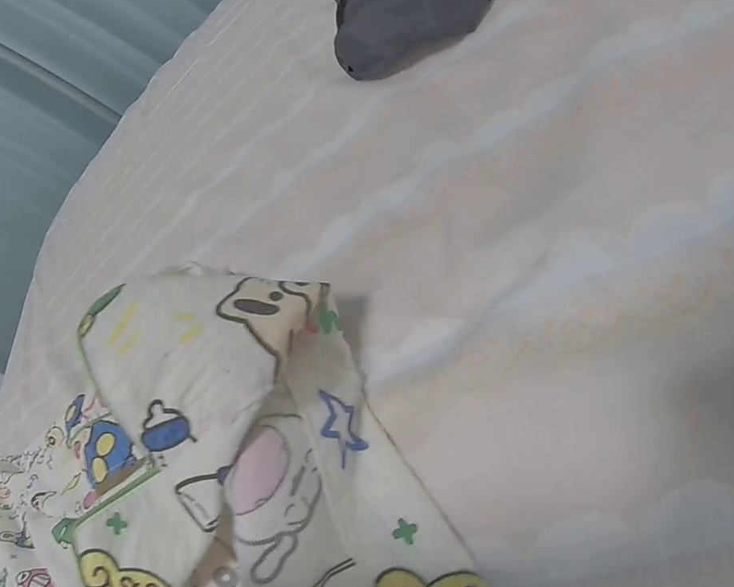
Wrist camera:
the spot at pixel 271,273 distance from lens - 22.2cm
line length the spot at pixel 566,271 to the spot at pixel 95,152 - 148.3cm
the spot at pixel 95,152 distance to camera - 118.9cm
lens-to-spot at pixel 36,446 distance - 29.8cm
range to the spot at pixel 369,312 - 16.9cm
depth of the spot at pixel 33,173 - 113.2cm
